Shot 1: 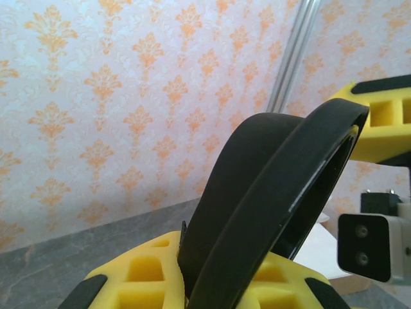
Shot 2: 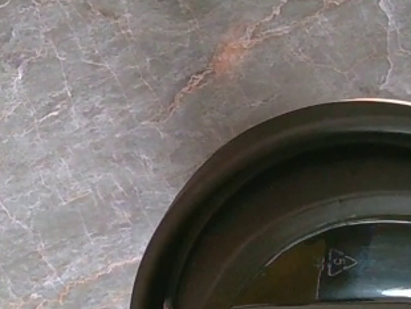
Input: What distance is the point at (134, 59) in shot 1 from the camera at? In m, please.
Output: Approx. 0.417 m.
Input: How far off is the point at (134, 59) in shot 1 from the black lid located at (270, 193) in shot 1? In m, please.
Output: Approx. 0.420 m.
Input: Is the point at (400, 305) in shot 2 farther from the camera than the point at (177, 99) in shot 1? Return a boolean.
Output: False
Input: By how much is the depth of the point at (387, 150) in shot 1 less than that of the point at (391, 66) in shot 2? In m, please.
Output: 0.094 m.
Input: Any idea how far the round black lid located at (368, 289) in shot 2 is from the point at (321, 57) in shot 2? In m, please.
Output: Approx. 0.128 m.
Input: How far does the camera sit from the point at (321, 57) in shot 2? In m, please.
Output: Approx. 0.203 m.
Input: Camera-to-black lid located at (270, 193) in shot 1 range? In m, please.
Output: Approx. 0.053 m.
